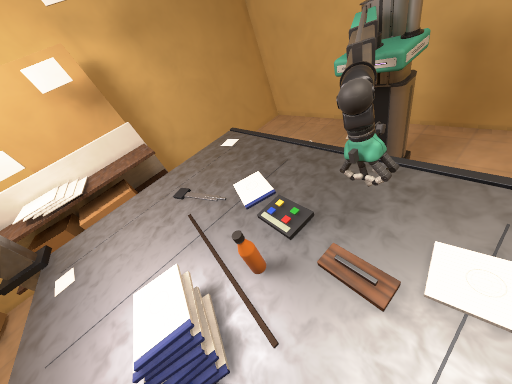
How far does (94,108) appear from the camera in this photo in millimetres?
1810

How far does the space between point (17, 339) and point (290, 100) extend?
400.4 centimetres

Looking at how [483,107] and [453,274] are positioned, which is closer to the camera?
[453,274]

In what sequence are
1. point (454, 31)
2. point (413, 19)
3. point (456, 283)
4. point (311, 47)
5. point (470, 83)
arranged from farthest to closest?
point (311, 47), point (470, 83), point (454, 31), point (413, 19), point (456, 283)

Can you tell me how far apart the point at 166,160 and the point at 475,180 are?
8.900 feet

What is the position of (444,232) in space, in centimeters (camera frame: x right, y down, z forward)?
(50.0, 10.7, 52.8)

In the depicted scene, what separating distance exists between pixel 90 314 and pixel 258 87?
3.15 metres

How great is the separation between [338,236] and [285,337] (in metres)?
0.32

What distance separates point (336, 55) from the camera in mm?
2130

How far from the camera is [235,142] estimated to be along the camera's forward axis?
4.659 feet

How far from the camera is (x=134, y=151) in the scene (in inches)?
68.72

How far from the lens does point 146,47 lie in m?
2.08

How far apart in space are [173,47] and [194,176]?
186.7 cm

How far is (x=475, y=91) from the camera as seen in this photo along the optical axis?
5.079 ft

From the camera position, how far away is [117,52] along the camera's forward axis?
1.96 metres

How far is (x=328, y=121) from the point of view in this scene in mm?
2654

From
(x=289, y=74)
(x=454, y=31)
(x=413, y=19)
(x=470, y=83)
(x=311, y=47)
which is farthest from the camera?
(x=289, y=74)

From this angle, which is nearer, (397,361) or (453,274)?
(397,361)

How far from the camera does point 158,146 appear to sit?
246.4 cm

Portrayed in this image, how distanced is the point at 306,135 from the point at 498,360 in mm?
2479

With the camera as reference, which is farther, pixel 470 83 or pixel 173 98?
pixel 173 98

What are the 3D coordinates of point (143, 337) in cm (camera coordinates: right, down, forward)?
(-27.8, 36.0, 49.2)

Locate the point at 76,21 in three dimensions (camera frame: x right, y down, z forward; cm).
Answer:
(-157.0, -149.1, 173.9)
